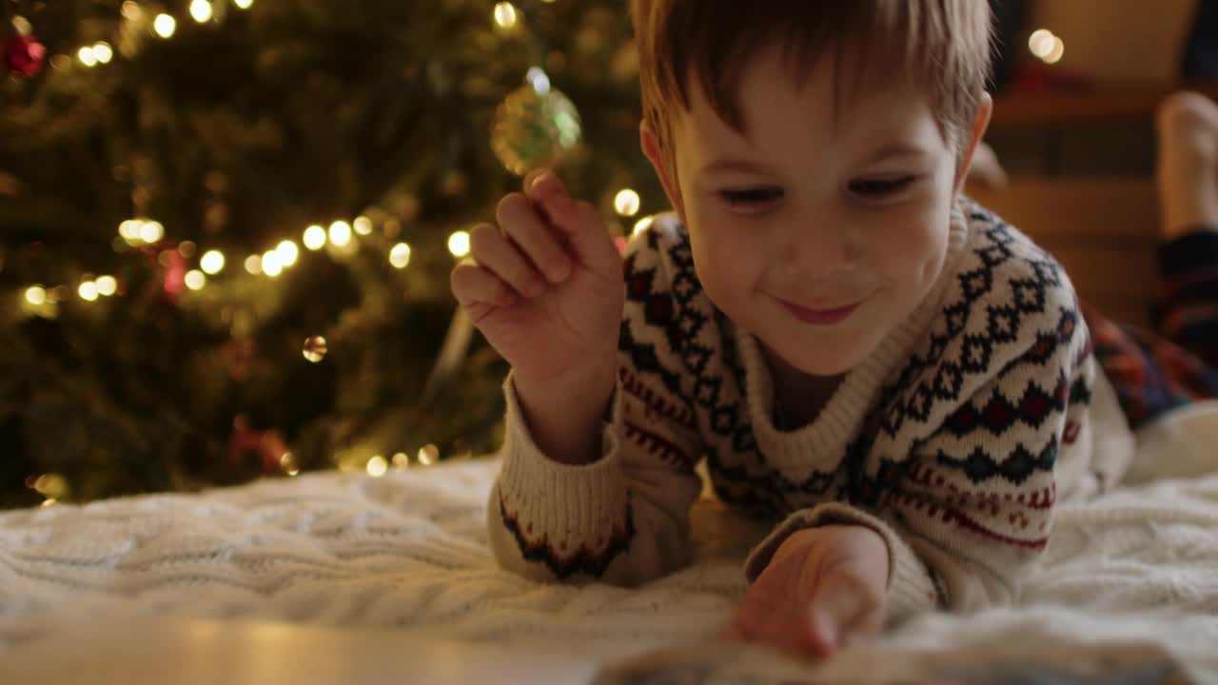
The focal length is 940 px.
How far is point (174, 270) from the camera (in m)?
1.109
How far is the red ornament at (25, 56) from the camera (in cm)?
89.2
